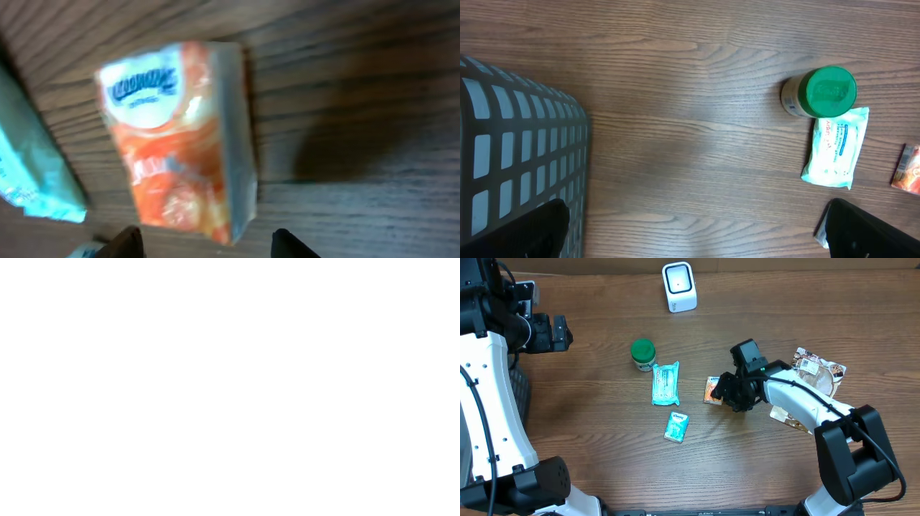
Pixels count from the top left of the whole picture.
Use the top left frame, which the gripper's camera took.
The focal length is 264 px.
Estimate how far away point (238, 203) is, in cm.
10.2
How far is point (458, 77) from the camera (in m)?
0.073
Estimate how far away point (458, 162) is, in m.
0.081
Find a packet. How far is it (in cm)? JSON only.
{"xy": [175, 141], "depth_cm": 9.0}
